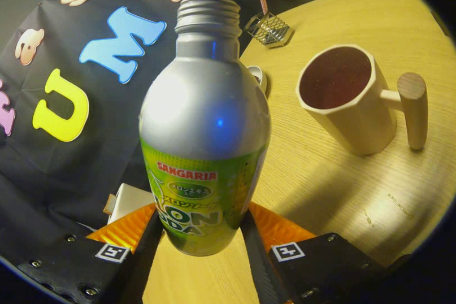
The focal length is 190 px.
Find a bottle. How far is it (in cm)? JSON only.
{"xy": [203, 114], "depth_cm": 6.8}
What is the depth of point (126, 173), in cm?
76.2
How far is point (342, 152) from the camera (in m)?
0.197
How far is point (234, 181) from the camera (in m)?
0.081
